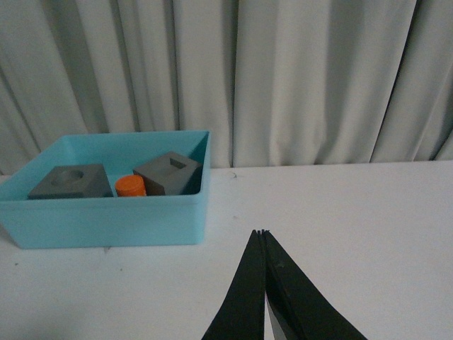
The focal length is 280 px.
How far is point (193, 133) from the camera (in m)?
0.586
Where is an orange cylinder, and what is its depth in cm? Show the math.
Pixel: (129, 185)
Opposite edges: (114, 186), (143, 185)
Size in pixels = √((143 - 114)² + (186 - 185)²) = 29 px
Actual size ≈ 4.5 cm
Depth = focal length · actual size / size in pixels = 280 · 4.5 / 29 = 43.4 cm
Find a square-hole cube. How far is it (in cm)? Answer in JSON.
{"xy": [68, 180], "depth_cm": 48.0}
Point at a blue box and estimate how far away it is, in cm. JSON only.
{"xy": [129, 229], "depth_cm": 42.7}
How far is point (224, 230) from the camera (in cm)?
47.9
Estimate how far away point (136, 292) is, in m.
0.379
